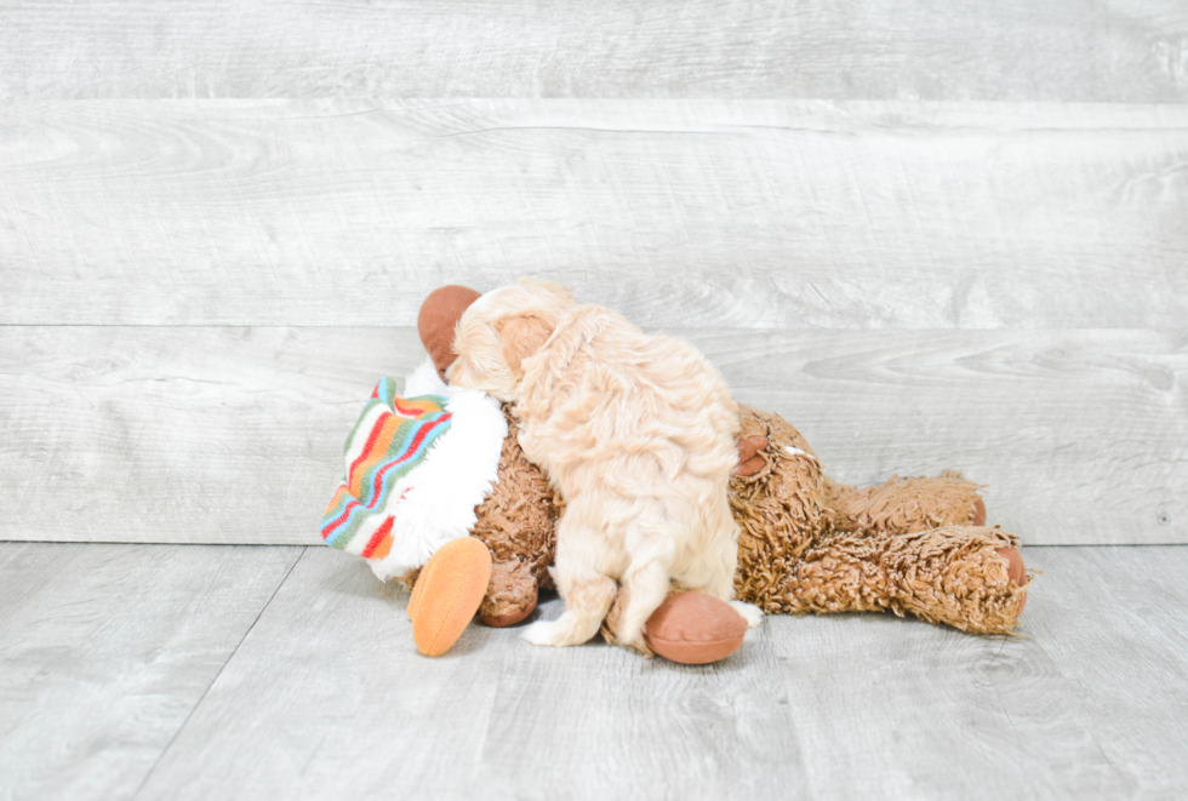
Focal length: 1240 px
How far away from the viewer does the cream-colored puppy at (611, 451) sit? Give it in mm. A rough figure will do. About 758 millimeters
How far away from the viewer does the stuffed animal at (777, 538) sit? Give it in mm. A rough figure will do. About 823 millimeters
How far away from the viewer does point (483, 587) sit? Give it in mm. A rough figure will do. About 786 millimeters
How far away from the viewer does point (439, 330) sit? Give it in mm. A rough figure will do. About 842 millimeters
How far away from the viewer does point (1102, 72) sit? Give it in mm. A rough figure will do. About 910 millimeters
